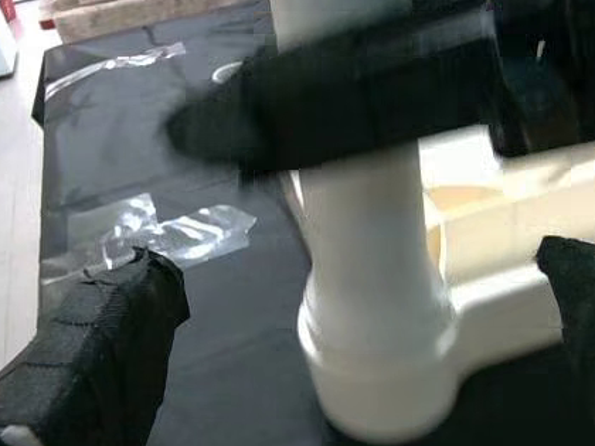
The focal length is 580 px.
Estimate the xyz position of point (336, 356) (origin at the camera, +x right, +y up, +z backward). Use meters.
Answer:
(0.014, -0.047, -0.204)

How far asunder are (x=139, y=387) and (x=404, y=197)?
0.111 m

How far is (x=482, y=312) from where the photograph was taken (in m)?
0.216

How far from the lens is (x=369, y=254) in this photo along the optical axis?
18.3 centimetres

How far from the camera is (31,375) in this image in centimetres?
6.8

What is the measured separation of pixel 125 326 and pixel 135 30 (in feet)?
2.966

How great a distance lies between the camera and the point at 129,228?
37.7cm

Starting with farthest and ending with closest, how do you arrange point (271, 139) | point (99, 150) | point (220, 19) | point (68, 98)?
point (220, 19) → point (68, 98) → point (99, 150) → point (271, 139)

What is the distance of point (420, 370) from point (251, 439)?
0.072 metres

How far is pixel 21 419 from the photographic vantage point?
2.43 inches

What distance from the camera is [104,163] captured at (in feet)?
1.562

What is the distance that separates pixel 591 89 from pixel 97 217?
0.350 meters

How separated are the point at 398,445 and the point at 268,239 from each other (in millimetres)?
151

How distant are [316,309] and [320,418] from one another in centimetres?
4.8

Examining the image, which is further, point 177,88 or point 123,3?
point 123,3

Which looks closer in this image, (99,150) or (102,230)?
(102,230)

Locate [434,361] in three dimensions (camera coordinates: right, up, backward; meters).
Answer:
(0.048, -0.049, -0.201)

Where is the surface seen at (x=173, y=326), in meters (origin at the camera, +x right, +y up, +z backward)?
(-0.021, -0.017, -0.099)

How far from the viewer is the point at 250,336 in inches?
10.66

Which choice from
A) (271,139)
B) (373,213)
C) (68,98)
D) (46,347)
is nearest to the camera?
(46,347)

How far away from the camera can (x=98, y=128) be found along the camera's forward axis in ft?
1.810

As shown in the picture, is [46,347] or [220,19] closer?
[46,347]

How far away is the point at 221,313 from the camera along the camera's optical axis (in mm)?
289
